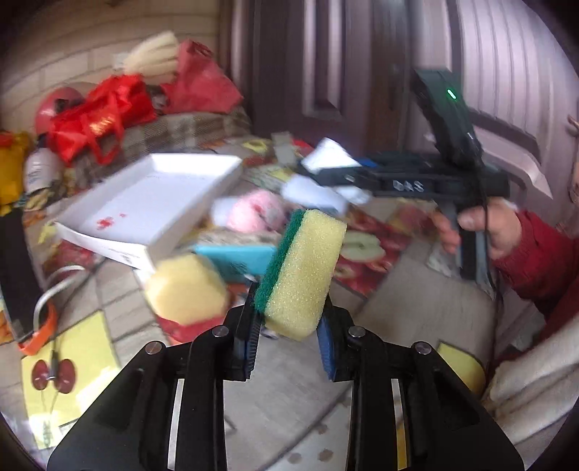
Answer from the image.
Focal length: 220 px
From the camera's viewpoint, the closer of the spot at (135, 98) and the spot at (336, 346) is the spot at (336, 346).
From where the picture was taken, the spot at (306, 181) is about 29.8 cm away.
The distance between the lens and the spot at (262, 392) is 12.9 cm.
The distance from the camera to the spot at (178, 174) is 43.6 cm.
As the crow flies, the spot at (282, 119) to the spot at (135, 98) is 65.5 cm.
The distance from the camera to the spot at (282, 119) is 94.2 cm.
